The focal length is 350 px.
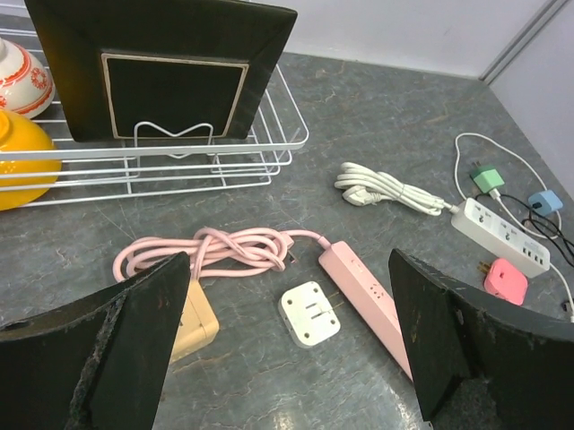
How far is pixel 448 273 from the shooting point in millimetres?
505

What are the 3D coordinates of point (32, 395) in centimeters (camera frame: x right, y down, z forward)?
(-4.6, 3.2, 6.2)

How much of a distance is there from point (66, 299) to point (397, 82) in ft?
2.296

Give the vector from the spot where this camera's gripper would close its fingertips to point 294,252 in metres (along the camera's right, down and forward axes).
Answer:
(0.005, 0.026, 0.293)

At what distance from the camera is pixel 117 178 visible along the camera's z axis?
1.331 feet

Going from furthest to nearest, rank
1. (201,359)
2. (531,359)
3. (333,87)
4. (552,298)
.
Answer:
(333,87)
(552,298)
(201,359)
(531,359)

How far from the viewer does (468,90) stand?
32.68 inches

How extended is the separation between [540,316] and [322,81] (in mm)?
637

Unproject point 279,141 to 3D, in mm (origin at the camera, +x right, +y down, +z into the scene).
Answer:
(-19, -115, 536)

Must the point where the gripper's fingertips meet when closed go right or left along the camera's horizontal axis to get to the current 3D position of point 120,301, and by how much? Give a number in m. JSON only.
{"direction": "left", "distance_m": 0.044}

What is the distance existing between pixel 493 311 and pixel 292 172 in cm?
44.0

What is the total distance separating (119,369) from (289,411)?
30.0 centimetres

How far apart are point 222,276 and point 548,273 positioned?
20.97 inches

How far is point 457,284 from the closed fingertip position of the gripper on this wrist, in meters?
0.068

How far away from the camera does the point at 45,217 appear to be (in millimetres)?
367

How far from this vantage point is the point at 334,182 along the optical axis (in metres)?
0.527

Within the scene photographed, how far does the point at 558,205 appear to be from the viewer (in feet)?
2.107

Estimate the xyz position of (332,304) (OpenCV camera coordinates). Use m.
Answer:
(0.048, 0.105, 0.421)

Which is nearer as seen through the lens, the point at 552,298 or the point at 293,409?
the point at 293,409

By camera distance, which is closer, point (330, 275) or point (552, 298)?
point (330, 275)

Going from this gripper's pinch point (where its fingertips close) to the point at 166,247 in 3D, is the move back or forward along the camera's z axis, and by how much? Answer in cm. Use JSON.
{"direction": "forward", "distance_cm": 20.6}

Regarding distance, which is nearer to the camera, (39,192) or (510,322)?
(510,322)

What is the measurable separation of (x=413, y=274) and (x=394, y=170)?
0.493 m

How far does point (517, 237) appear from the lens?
1.800 feet

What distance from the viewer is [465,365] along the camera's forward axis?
0.085 metres

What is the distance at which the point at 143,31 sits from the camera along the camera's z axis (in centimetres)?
27.1

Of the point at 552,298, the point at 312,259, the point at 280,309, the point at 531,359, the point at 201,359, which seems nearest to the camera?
the point at 531,359
